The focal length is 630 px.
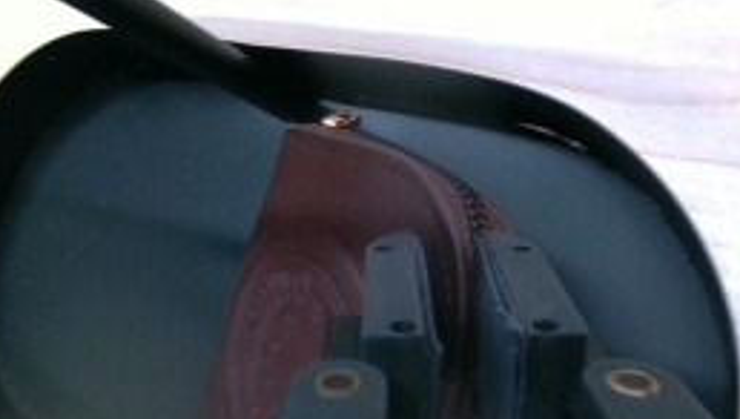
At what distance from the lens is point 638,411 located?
63 mm

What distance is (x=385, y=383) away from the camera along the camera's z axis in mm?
71

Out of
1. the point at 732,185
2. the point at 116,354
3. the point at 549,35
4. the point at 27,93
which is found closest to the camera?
the point at 732,185

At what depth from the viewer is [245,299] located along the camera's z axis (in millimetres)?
168

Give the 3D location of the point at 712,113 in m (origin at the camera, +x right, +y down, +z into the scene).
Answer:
(0.085, -0.024, 0.152)

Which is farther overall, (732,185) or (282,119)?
(282,119)

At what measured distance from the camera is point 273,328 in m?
0.163

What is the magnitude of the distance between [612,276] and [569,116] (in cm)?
4.1

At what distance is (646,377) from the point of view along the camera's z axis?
0.070 metres

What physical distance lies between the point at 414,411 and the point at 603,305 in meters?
0.089

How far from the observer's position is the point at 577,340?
2.96 inches

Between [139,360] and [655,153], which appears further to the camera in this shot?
[139,360]

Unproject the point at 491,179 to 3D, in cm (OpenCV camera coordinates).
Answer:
(3.4, -0.8, 17.2)

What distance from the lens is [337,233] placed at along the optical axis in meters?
0.162

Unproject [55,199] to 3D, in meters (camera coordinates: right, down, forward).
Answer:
(-0.133, -0.004, 0.270)

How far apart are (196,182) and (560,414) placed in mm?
180

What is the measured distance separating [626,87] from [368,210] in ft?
0.248

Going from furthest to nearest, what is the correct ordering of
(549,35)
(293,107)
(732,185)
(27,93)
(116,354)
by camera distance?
(27,93), (116,354), (293,107), (549,35), (732,185)

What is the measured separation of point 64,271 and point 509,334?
0.227m

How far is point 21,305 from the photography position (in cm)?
26.4

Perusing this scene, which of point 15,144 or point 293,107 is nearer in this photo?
point 293,107

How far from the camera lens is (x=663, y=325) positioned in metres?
0.142

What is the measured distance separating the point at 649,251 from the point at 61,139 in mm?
243
